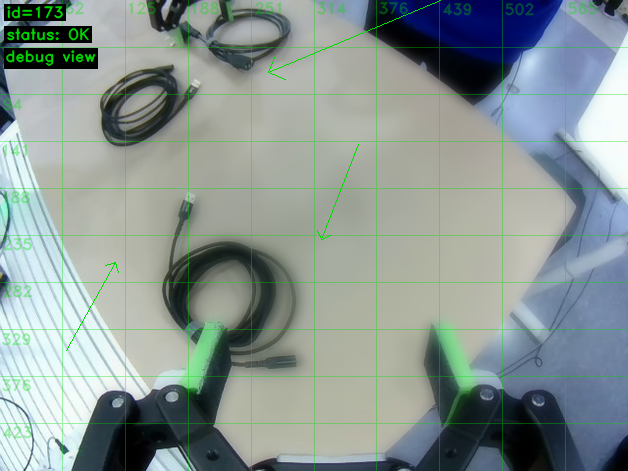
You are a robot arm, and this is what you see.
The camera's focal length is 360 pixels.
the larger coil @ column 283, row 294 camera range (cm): 40.2
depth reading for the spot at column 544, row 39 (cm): 179.8
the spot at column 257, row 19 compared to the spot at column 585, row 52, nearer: spot at column 257, row 19
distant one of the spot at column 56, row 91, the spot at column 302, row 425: spot at column 56, row 91
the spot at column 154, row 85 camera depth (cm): 51.1
